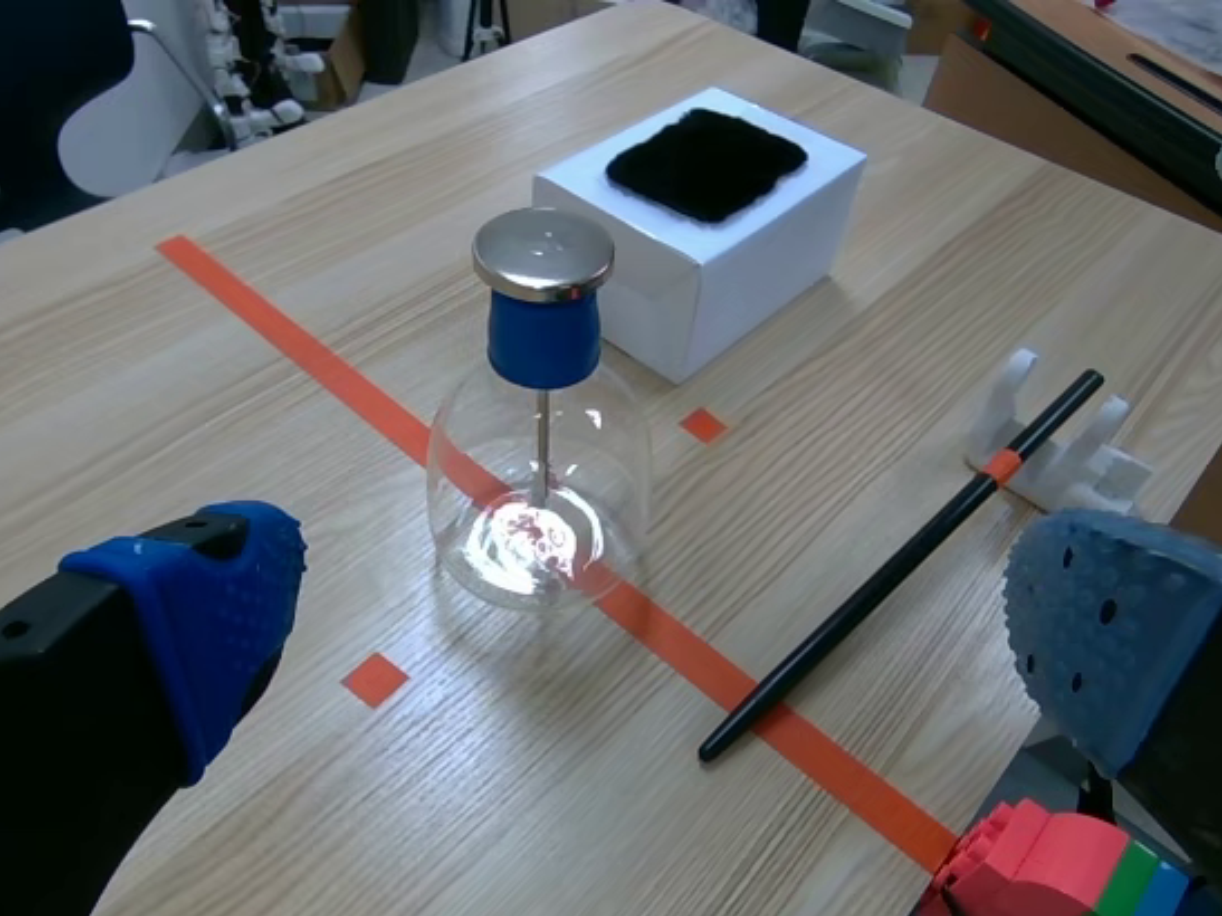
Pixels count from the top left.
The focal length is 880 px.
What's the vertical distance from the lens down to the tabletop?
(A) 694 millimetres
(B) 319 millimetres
B
